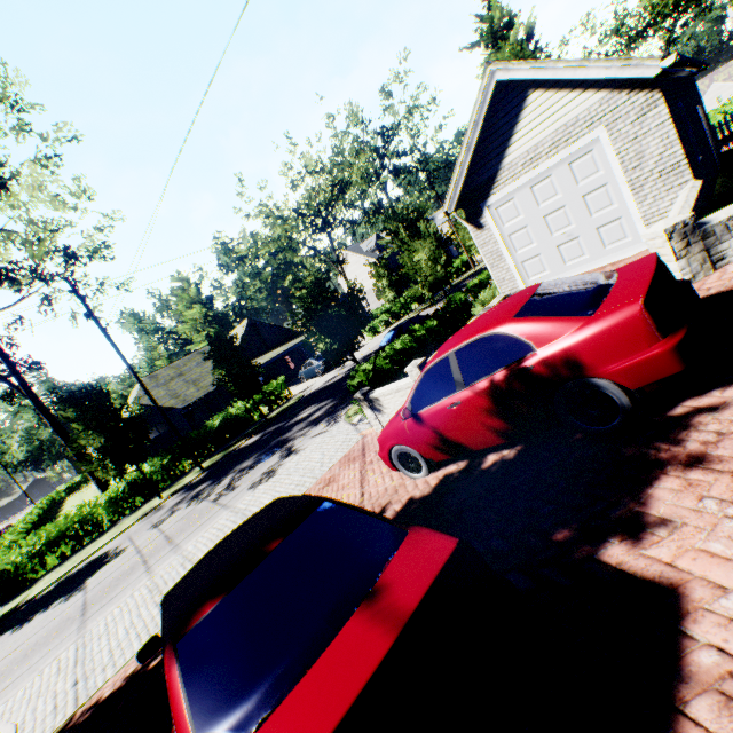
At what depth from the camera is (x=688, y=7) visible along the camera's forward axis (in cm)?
3962

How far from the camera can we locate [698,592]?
2.15 meters

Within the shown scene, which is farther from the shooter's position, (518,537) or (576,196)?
(576,196)

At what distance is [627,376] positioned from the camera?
3.41m

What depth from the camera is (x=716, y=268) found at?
5.18 m

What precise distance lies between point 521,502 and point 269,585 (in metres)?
2.65

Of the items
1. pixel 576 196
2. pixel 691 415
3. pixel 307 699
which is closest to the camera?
pixel 307 699

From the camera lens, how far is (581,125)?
8.98 m

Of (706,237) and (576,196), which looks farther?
(576,196)

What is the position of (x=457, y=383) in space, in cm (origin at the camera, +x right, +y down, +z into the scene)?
(119, 22, 478)

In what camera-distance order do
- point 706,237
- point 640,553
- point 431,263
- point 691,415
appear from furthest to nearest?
point 431,263 → point 706,237 → point 691,415 → point 640,553

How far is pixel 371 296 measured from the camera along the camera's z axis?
62531 millimetres

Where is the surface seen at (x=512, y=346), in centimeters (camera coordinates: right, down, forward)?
(164, -23, 412)

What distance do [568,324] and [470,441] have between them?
2.05 m

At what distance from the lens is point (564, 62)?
817 cm

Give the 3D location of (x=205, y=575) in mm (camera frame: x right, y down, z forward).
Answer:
(-1217, 1581, 2771)

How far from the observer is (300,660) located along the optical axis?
1845mm

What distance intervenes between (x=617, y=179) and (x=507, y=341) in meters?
7.99

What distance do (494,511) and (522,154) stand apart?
10.0 meters

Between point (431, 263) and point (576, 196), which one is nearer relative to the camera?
point (576, 196)

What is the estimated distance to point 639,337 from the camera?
3262 mm

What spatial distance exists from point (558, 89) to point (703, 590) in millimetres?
10871

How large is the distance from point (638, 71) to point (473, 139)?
3.70 m
